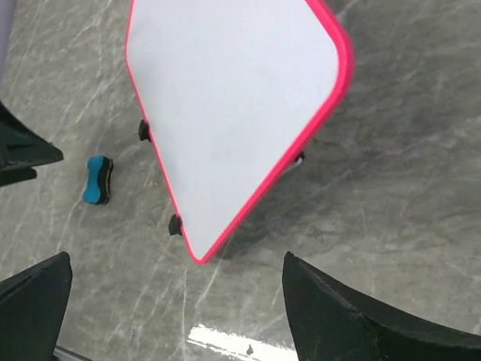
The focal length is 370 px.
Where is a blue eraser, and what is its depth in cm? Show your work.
Pixel: (100, 166)
Edges: (95, 204), (101, 155)
Size in pixels = sqrt((101 - 95)**2 + (204 - 155)**2) = 49 px
True size ~ 7.2 cm
Distance = focal length * true size / size in pixels = 370 * 7.2 / 49 = 54.4 cm
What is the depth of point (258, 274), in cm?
39.5
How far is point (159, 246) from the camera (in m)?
0.479
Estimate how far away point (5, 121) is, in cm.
44.2
